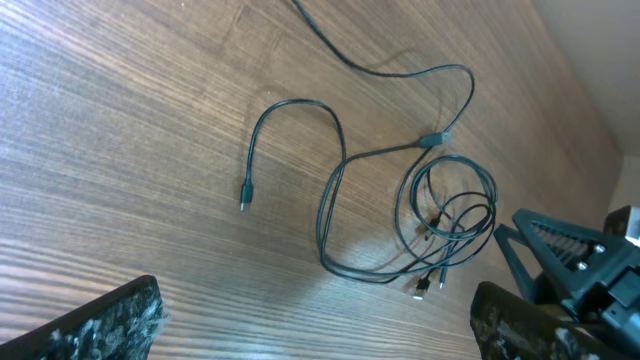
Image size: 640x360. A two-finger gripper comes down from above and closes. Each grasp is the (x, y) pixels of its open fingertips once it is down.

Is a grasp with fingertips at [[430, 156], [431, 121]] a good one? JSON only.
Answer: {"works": true}

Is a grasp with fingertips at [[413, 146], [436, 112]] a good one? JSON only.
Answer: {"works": false, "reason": "slips"}

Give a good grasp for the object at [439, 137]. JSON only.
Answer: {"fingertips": [[430, 124], [431, 153]]}

